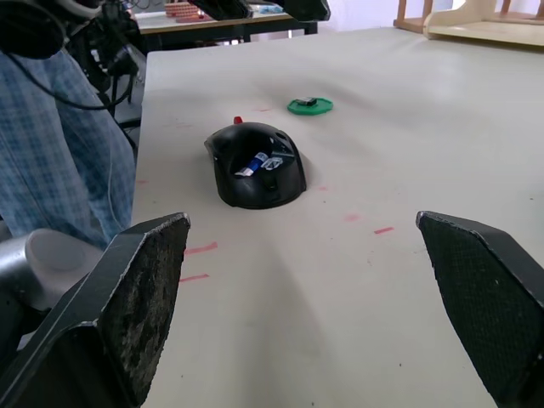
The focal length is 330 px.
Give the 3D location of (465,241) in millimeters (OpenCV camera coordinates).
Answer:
(45, 10, 78)

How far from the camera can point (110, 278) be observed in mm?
61

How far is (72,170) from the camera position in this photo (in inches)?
29.81

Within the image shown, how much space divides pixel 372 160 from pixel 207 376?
0.18m

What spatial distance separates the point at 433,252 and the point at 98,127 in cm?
92.7

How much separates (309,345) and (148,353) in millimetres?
68

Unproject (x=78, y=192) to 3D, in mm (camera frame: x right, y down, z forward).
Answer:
(-458, -21, 774)

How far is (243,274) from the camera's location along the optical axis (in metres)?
0.15

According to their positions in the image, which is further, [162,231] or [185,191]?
[185,191]

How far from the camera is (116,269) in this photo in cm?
6.2

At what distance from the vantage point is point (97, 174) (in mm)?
905

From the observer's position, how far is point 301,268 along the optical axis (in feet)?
0.50

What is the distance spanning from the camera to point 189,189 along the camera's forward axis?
22.2cm

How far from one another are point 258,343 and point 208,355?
0.060 ft

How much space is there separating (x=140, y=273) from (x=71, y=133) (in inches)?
36.08

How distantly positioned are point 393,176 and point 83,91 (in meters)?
0.83

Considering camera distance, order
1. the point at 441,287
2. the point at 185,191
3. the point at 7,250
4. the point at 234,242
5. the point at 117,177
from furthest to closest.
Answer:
1. the point at 117,177
2. the point at 7,250
3. the point at 185,191
4. the point at 234,242
5. the point at 441,287

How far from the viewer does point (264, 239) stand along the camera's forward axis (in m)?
0.17

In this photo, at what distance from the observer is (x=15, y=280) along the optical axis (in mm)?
326

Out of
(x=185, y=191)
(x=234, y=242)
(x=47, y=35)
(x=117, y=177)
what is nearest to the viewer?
(x=234, y=242)

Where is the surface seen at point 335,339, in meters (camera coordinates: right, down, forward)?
(0.023, 0.051, 0.121)

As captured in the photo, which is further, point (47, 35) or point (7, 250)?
point (7, 250)

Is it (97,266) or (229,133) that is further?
(229,133)
